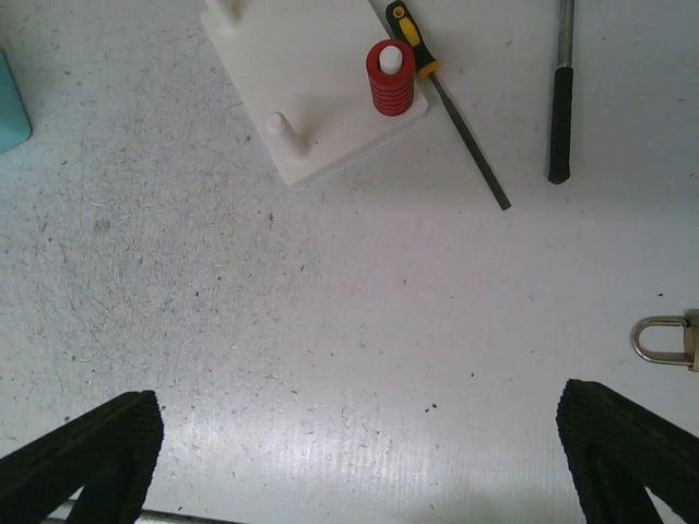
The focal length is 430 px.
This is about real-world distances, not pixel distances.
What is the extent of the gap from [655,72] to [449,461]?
31.4 cm

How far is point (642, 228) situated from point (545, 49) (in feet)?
0.48

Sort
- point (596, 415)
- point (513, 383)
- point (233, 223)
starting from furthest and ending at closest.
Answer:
point (233, 223), point (513, 383), point (596, 415)

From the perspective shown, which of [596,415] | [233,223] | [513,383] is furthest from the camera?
[233,223]

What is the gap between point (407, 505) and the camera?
30.2 cm

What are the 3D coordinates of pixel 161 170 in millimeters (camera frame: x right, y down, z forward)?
(-151, -73, 344)

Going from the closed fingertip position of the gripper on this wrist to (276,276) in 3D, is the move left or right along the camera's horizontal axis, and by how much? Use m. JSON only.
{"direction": "left", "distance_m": 0.054}

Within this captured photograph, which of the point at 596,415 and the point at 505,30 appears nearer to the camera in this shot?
the point at 596,415

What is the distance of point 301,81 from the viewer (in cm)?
32.3

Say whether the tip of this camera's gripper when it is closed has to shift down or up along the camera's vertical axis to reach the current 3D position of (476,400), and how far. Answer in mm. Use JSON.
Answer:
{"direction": "down", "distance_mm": 67}

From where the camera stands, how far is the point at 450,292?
30.8 cm

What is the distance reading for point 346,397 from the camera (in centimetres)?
31.3

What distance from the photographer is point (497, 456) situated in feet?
0.97

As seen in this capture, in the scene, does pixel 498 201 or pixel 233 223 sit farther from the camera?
pixel 233 223

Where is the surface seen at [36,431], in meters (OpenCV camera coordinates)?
(-0.254, 0.141, 0.344)

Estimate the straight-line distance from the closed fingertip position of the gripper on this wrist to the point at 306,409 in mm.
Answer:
236

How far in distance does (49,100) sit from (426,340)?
372 millimetres

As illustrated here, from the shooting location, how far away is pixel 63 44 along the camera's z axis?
36.1 cm

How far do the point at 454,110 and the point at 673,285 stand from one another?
195 mm

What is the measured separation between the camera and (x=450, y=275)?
1.013ft

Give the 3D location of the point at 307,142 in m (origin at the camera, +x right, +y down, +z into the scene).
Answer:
(-0.029, -0.088, 0.317)

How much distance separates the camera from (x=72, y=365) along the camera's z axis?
0.34 metres

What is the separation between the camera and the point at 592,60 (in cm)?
30.5

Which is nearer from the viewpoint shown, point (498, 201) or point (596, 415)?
point (596, 415)

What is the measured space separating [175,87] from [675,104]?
37.8 cm

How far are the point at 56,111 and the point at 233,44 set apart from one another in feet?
0.54

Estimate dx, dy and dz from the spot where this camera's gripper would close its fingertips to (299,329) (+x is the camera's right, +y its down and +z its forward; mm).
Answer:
(-36, 19, 226)
